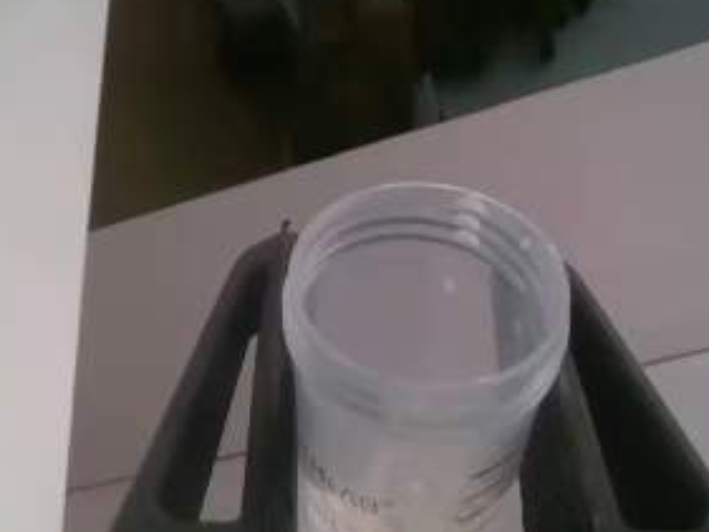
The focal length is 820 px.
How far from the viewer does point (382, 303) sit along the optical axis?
120 millimetres

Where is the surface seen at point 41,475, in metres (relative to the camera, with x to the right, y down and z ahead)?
(-0.142, 0.095, 0.363)

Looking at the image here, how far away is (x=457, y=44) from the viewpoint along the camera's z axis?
3.908 meters

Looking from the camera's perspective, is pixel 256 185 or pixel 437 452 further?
pixel 256 185

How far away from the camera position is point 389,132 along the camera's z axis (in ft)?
12.053

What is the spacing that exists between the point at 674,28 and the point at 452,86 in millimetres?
1035

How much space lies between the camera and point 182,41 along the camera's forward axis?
2.944 meters

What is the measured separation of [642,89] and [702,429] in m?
0.452

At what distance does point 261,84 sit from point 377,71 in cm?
49.4

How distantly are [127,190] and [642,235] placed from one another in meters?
1.499

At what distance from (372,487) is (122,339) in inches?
48.24

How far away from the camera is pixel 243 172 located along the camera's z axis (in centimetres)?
313.7

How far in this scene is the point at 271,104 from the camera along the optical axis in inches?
140.31

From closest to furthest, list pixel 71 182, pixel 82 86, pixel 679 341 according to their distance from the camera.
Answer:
1. pixel 71 182
2. pixel 82 86
3. pixel 679 341

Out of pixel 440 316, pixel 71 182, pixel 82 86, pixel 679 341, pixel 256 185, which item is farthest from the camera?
pixel 256 185

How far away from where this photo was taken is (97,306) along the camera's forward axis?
4.168 feet

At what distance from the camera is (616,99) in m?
1.102

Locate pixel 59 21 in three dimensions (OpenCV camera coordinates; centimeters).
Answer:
(-18.3, -15.1, 50.8)

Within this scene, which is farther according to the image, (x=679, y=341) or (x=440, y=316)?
(x=679, y=341)

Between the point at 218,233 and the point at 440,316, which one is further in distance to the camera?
the point at 218,233

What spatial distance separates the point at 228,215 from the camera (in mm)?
1218

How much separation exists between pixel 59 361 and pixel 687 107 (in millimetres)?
934

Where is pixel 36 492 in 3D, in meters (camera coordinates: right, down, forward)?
(-0.142, 0.101, 0.355)
